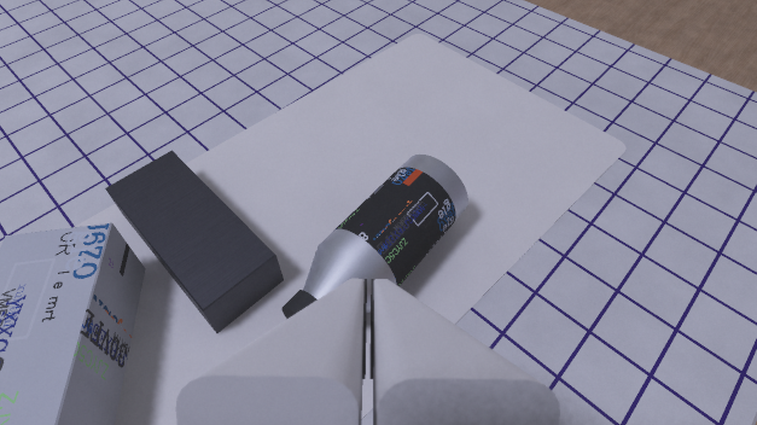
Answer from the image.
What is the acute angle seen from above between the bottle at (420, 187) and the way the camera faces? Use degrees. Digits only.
40
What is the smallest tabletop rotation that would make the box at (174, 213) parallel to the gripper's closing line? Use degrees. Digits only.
45
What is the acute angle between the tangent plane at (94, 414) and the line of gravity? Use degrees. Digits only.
0
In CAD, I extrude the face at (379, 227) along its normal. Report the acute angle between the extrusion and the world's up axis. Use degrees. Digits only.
7
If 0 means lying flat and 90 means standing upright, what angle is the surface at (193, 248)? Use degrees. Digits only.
0
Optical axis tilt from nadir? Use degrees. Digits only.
36
